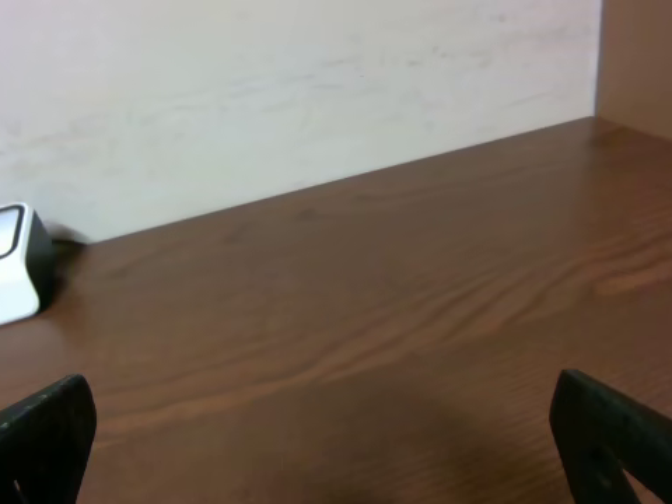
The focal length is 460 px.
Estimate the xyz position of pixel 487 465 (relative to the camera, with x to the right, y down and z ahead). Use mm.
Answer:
(83, 116, 250)

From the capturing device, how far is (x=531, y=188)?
509 mm

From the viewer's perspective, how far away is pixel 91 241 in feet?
1.871

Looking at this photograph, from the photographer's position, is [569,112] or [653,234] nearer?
[653,234]

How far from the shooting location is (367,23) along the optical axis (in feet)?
1.716

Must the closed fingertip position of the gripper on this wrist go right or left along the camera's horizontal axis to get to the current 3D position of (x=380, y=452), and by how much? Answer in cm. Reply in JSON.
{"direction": "right", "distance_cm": 3.0}

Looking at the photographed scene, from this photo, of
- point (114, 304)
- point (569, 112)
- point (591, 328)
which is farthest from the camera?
point (569, 112)

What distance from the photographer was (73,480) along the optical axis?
8.4 centimetres

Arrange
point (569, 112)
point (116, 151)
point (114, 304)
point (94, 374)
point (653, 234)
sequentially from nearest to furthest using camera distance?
point (94, 374) < point (653, 234) < point (114, 304) < point (116, 151) < point (569, 112)

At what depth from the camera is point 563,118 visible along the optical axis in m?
0.640

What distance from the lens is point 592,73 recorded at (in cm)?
61.8

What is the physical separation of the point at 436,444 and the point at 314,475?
7.3 centimetres

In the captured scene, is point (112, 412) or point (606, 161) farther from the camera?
point (606, 161)

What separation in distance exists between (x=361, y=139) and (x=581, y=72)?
0.310 metres

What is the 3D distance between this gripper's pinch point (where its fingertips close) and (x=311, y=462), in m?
0.195

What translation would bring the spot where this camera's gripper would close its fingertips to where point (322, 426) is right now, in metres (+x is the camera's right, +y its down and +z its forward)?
(-0.004, 0.076, 0.193)

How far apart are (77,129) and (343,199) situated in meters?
0.319

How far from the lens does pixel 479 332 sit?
0.337m

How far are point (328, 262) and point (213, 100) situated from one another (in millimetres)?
244

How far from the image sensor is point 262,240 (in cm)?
50.7

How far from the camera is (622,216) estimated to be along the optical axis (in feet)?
1.430

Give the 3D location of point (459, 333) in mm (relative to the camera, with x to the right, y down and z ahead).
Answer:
(91, 60, 338)

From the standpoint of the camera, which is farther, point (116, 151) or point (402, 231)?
point (116, 151)

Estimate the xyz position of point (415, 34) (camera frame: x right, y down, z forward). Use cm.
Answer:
(9.3, -25.9, 54.1)

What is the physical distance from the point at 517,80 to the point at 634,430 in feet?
2.002

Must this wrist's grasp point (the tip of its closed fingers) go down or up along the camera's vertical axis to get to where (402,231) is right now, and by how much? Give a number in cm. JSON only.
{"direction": "up", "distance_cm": 5.5}

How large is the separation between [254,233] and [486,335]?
0.952 feet
